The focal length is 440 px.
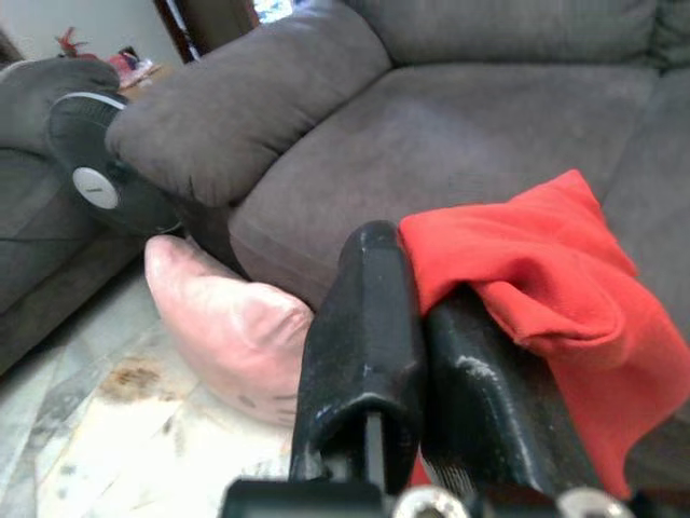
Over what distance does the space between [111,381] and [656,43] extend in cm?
133.1

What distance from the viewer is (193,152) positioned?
68.0 cm

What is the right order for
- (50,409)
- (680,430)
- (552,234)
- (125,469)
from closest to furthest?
(552,234)
(680,430)
(125,469)
(50,409)

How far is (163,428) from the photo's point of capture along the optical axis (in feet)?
3.161

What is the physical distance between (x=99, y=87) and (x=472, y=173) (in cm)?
97.0

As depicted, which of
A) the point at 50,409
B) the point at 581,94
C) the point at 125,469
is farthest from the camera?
the point at 50,409

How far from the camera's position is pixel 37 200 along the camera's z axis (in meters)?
1.036

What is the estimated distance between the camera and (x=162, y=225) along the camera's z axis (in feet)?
3.410

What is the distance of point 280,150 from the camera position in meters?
0.762

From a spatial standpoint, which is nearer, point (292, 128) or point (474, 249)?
point (474, 249)

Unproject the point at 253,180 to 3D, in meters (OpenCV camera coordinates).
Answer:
(-0.146, -0.123, 0.729)

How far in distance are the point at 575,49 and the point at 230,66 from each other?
59.8 cm

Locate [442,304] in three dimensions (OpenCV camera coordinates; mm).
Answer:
(15, 7, 63)

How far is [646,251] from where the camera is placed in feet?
1.444

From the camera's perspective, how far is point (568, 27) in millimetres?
721

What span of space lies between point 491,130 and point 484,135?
16 millimetres

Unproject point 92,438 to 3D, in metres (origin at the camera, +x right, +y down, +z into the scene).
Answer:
(-0.569, 0.421, 0.996)

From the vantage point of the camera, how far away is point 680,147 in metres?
0.514

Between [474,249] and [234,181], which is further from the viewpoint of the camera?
[234,181]

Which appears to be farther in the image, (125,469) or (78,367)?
(78,367)

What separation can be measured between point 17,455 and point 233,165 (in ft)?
2.941

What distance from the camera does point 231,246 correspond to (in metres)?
0.792

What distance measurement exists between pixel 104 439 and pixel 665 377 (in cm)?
115.3
